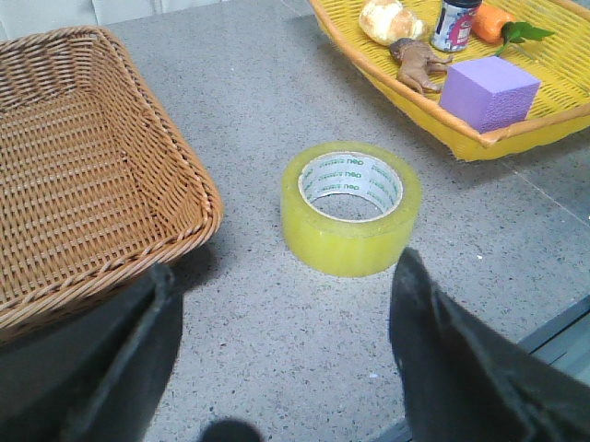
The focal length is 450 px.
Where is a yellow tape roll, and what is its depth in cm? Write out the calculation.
Pixel: (341, 248)
Endpoints: (281, 209), (418, 209)
Span in the image = 418 − 281 = 137 px
Physical span ≈ 10.3 cm
Depth = focal length × physical span ÷ span in the image = 450 × 10.3 ÷ 137 = 33.8 cm
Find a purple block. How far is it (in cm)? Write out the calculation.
Pixel: (489, 92)
Endpoints: (448, 74), (526, 113)
Span in the image = √((526 − 448)² + (113 − 74)²) = 87 px
Physical span ≈ 8.3 cm
Depth = focal length × physical span ÷ span in the image = 450 × 8.3 ÷ 87 = 42.9 cm
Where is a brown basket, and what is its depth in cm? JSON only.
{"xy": [109, 195], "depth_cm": 38.6}
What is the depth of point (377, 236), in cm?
32.0
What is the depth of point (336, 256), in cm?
33.5
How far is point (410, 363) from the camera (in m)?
0.10
